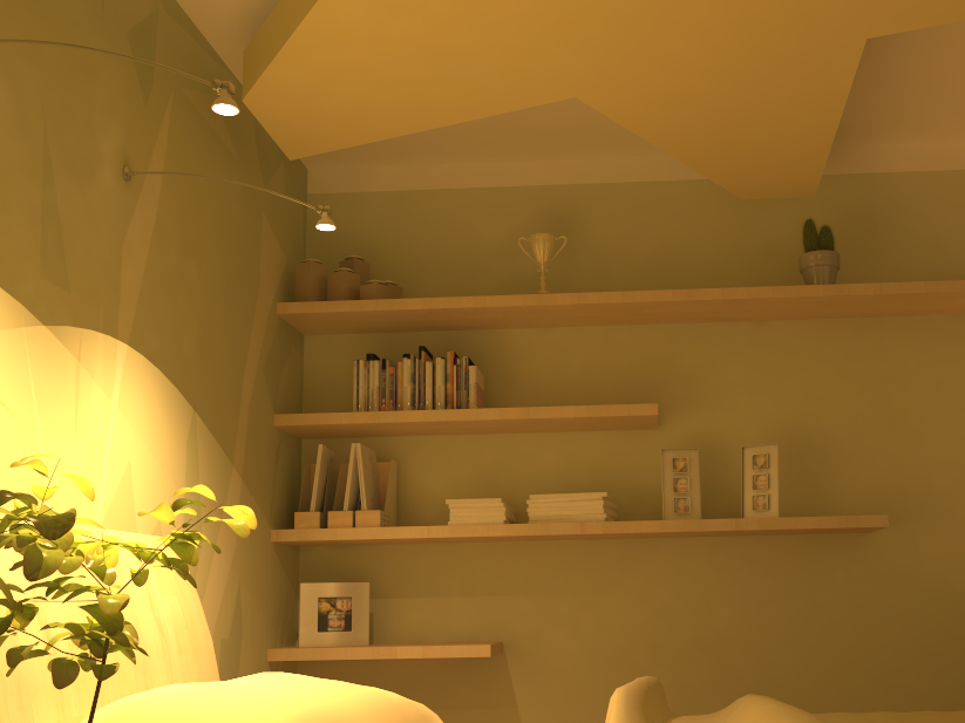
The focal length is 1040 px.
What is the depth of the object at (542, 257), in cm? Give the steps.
Edge pixels: (542, 233), (542, 293)
Real size ≈ 22.2 cm
Size in the image = 293 − 233 = 60 px
Distance = focal length × real size / size in the image = 1040 × 22.2 / 60 = 384.8 cm
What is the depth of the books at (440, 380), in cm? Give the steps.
Edge pixels: (440, 357), (440, 409)
Real size ≈ 18.9 cm
Size in the image = 409 − 357 = 52 px
Distance = focal length × real size / size in the image = 1040 × 18.9 / 52 = 378.0 cm
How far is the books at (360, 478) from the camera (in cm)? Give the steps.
Edge pixels: (358, 443), (363, 508)
Real size ≈ 23.3 cm
Size in the image = √((363 − 358)² + (508 − 443)²) = 65 px
Distance = focal length × real size / size in the image = 1040 × 23.3 / 65 = 372.8 cm
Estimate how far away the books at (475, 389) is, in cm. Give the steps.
Edge pixels: (475, 365), (475, 408)
Real size ≈ 15.4 cm
Size in the image = 408 − 365 = 43 px
Distance = focal length × real size / size in the image = 1040 × 15.4 / 43 = 372.5 cm
